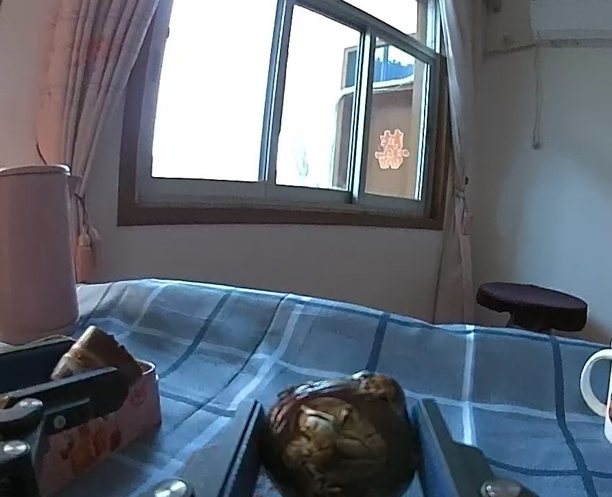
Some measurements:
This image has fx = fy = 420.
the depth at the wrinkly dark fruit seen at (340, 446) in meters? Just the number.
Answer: 0.09
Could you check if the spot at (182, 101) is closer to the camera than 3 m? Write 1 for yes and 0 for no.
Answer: 1
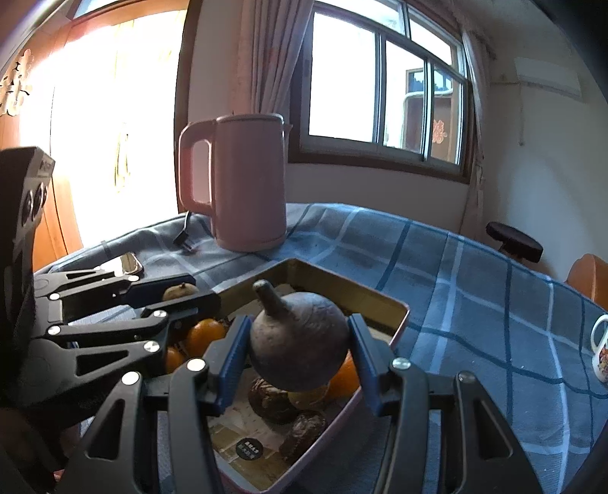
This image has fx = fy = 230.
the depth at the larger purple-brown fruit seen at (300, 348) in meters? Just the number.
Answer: 0.09
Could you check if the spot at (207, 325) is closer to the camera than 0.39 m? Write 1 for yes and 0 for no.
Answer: 1
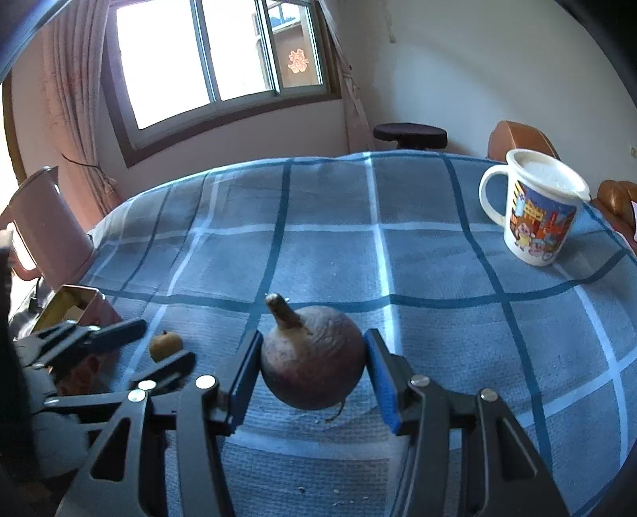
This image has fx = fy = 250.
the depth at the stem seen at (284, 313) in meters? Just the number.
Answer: 0.09
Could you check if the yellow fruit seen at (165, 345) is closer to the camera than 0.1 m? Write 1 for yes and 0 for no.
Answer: 0
